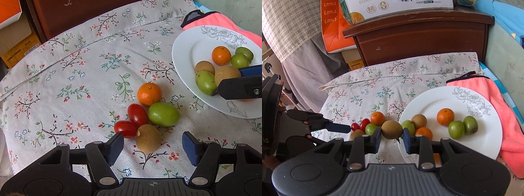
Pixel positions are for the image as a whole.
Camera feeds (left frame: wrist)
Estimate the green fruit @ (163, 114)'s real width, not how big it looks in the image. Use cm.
3.6 cm, roughly.
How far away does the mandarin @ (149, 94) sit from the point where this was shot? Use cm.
I'd estimate 18.6 cm.
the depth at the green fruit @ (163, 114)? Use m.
0.172 m.
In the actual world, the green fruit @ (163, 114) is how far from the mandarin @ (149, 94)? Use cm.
Roughly 3.1 cm.
